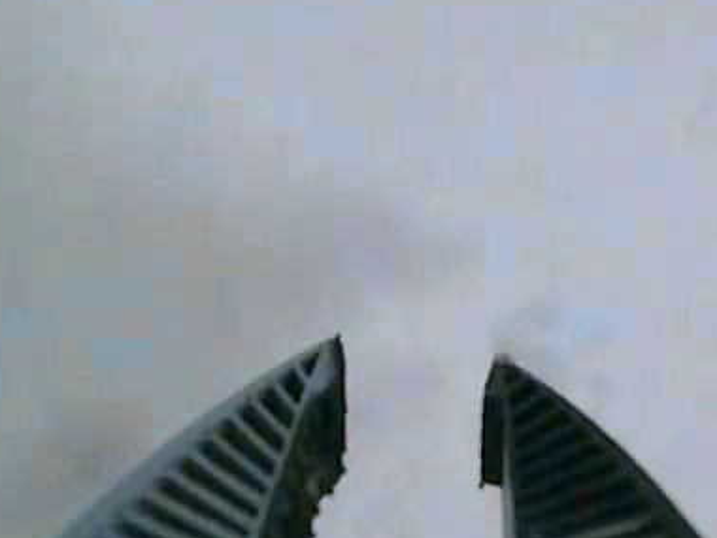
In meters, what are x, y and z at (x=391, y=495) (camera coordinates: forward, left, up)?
(0.161, -0.006, -0.041)

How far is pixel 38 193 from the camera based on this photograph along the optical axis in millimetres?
170

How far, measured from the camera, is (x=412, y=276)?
17.4 centimetres

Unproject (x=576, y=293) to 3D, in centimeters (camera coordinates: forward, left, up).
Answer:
(17.6, -4.5, -0.5)

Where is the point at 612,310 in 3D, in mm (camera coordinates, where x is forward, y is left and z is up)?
(176, -52, -8)

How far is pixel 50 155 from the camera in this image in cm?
17.3

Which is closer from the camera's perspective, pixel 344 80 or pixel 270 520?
pixel 270 520

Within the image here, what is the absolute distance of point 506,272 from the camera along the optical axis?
17.6cm

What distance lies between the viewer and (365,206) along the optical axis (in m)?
0.17

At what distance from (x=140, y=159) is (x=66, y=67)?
0.03m

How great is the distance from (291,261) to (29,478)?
2.43 inches

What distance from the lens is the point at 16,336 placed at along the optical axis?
16.4cm

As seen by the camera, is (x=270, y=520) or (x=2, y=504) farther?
(x=2, y=504)

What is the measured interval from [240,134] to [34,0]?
0.169ft

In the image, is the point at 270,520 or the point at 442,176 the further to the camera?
the point at 442,176

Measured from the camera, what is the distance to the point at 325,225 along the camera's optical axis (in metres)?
0.17

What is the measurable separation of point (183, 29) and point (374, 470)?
98mm

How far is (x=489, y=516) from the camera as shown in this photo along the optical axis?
0.16m

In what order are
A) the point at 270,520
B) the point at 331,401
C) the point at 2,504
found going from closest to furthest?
the point at 270,520, the point at 331,401, the point at 2,504

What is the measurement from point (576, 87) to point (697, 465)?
81 millimetres

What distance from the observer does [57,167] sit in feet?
0.56

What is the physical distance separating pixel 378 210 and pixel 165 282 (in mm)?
45

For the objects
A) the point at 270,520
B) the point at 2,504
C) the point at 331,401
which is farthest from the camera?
the point at 2,504
